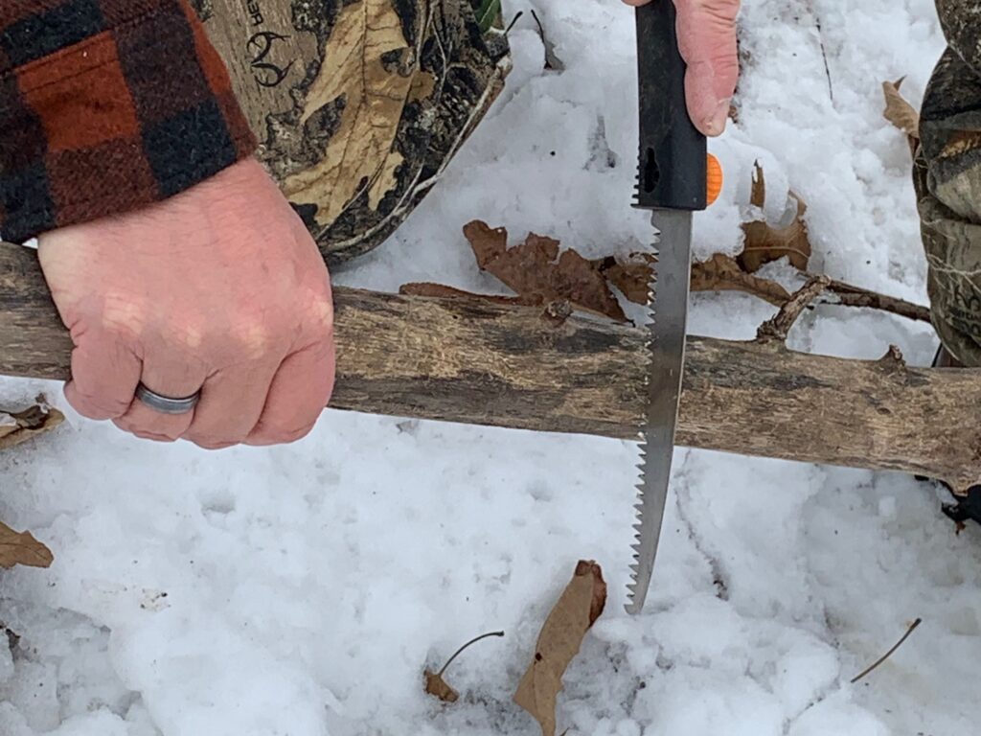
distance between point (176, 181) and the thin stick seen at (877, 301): 41.6 cm.
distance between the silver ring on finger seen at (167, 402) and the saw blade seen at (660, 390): 19.2 cm.
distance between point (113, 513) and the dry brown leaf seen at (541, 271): 23.8 cm.
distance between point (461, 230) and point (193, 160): 29.8 cm.
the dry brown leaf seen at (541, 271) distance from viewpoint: 72.9 cm.
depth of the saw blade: 56.2 cm.
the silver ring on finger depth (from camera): 47.6 cm.
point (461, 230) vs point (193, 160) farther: Point (461, 230).
